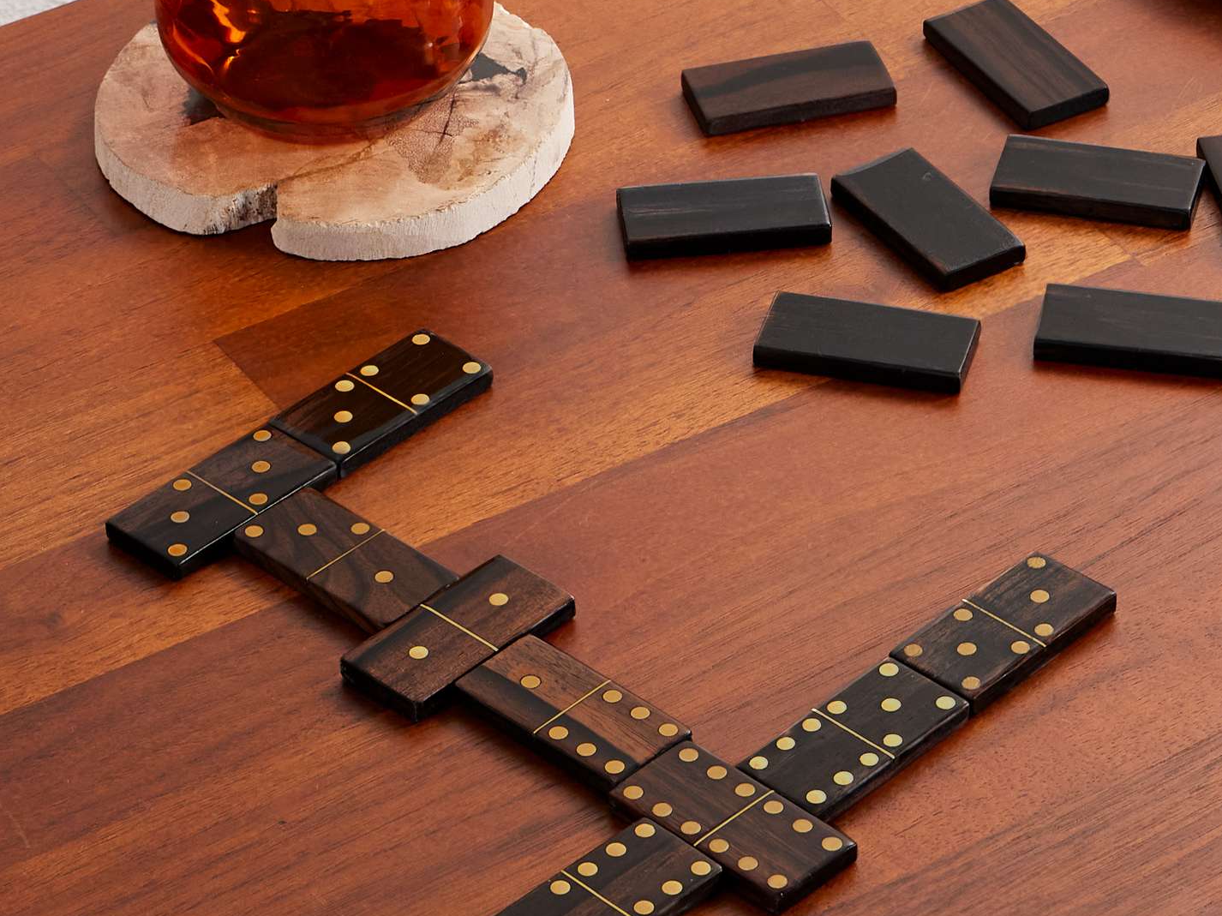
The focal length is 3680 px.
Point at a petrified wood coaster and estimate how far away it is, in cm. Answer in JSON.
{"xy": [343, 178], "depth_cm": 89.1}
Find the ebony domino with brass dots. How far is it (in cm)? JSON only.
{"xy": [596, 909], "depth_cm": 72.3}
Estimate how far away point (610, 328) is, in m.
0.864
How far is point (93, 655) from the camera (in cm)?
78.3
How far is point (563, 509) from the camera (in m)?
0.815
